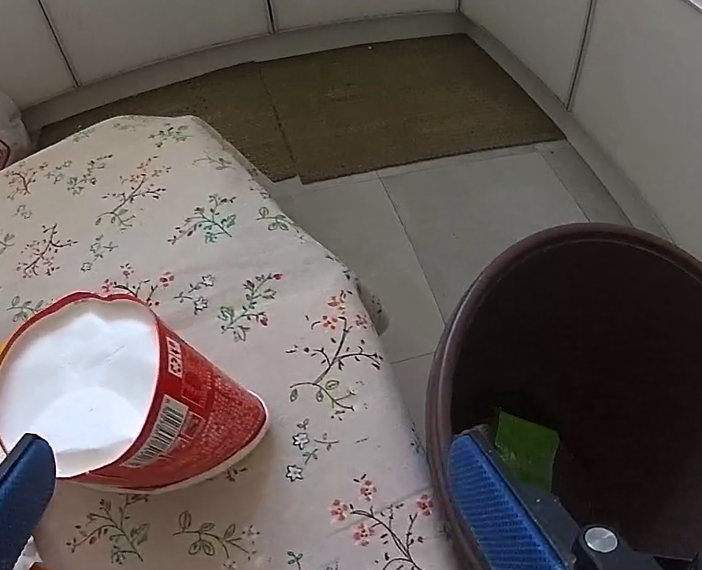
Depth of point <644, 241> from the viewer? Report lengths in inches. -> Measured from the camera, point <644, 241> is 11.3 in away.
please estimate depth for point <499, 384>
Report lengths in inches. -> The estimated depth of point <499, 384> from the camera is 16.7 in.
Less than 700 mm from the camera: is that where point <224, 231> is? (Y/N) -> Y
